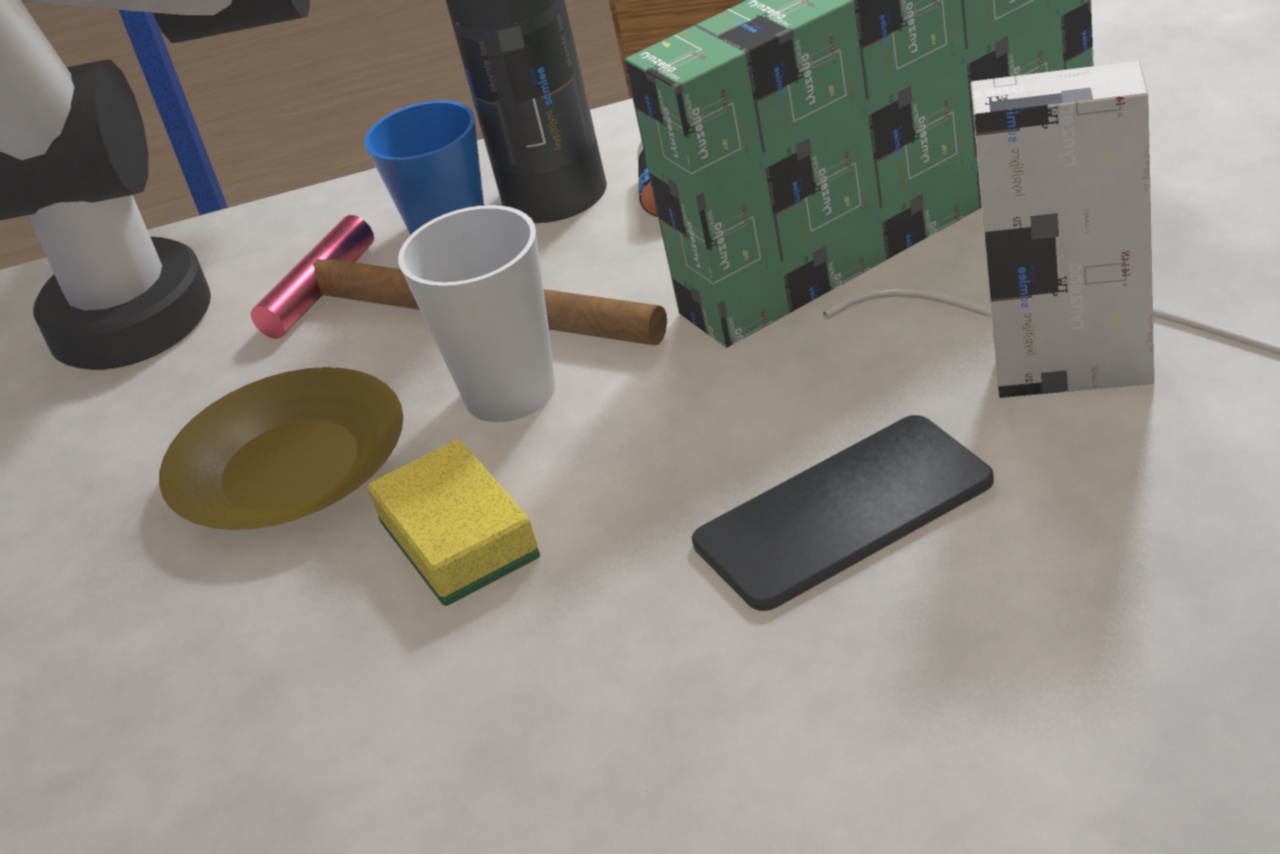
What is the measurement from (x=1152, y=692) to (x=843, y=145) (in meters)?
0.399

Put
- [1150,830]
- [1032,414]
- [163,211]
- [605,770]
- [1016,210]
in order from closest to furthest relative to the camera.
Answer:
1. [1150,830]
2. [605,770]
3. [1016,210]
4. [1032,414]
5. [163,211]

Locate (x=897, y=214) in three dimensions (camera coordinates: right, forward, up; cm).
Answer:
(16.1, 115.2, 13.3)

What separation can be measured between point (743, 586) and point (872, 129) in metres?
0.317

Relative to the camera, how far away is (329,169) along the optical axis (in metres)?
3.384

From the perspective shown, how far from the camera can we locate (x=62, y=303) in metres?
1.249

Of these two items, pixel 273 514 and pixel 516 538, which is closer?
pixel 516 538

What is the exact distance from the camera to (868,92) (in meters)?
1.093

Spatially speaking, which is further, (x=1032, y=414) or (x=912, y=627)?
(x=1032, y=414)

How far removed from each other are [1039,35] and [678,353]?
30.0cm

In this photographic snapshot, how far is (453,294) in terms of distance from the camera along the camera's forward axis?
3.411ft

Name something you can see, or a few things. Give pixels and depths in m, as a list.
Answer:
- phone [840, 511]: 0.979 m

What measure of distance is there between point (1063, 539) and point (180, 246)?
0.657 metres

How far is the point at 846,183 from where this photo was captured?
3.665ft

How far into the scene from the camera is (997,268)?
0.984m

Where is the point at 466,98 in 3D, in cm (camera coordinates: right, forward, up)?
(-32.9, 350.0, 62.2)

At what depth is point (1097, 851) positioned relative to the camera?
2.600ft

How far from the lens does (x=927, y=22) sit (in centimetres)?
109.4
